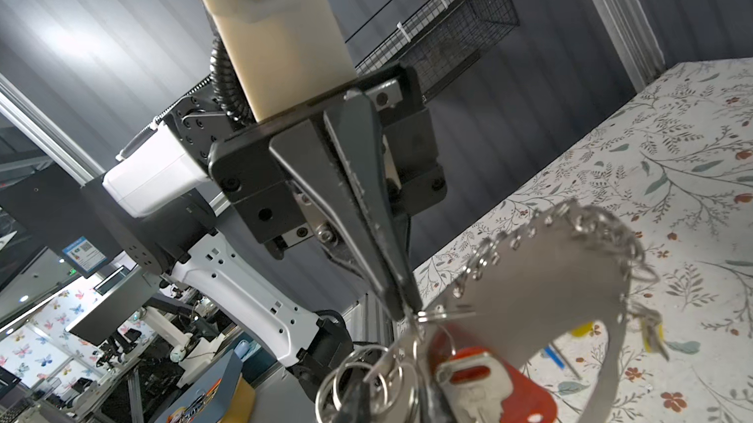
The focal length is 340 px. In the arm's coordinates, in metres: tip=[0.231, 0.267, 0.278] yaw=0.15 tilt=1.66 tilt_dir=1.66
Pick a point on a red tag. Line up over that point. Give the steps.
Red tag: at (523, 406)
Where the gripper would land: (395, 402)
Gap right in the image ≈ 0.024 m
Gap up in the image ≈ 0.015 m
Image right, in the arm's axes = (cos(yaw), sin(yaw)) = (cos(0.15), sin(0.15)) = (0.989, 0.149)
Image up, in the arm's axes = (-sin(yaw), cos(yaw)) = (-0.149, 0.989)
Move = gap right * image right + gap up * image up = 0.024 * (0.989, 0.149) + 0.015 * (-0.149, 0.989) = (0.022, 0.018) m
Goal = tip + move = (0.231, 0.267) + (0.022, 0.018) = (0.253, 0.285) m
Length of the move = sqrt(0.022^2 + 0.018^2) = 0.028 m
Lined up before moving (within 0.02 m)? 0.028 >= 0.02, so no
